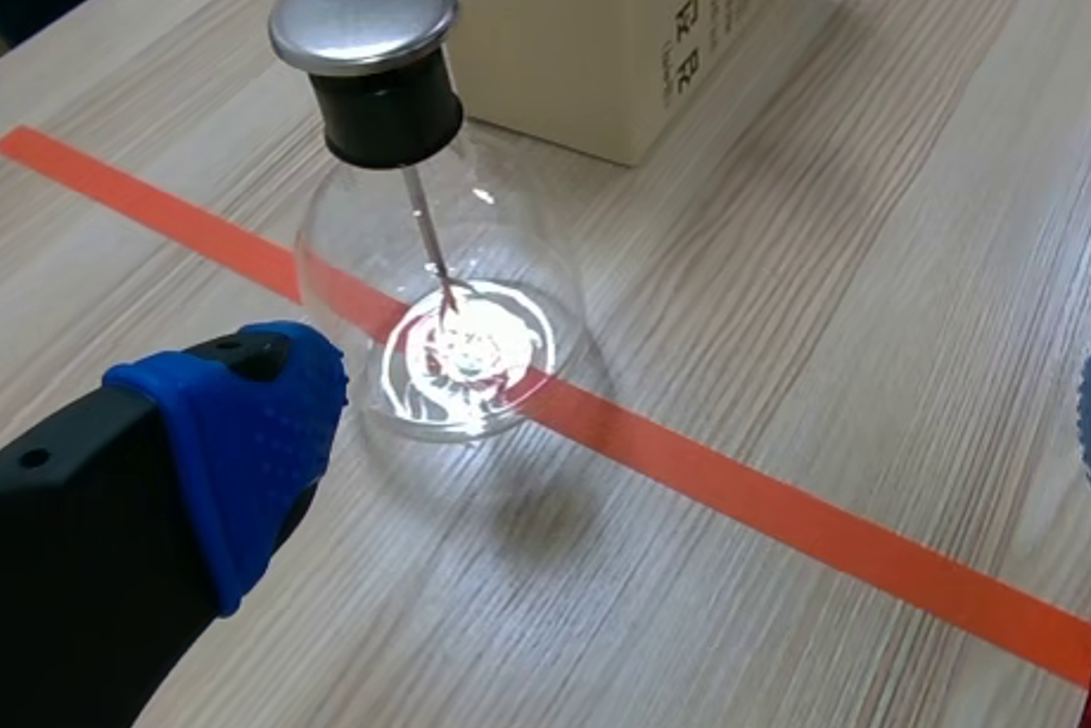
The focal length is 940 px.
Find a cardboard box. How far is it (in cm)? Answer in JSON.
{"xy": [589, 39], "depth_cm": 37.3}
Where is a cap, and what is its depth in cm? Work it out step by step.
Pixel: (361, 20)
Opposite edges: (271, 33), (456, 2)
Apparent span = √((456 - 271)² + (33 - 2)²) = 188 px
Actual span ≈ 4.7 cm
Depth = focal length · actual span / apparent span = 940 · 4.7 / 188 = 23.5 cm
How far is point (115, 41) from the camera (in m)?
0.51
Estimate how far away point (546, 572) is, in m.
0.31
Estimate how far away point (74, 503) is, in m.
0.07
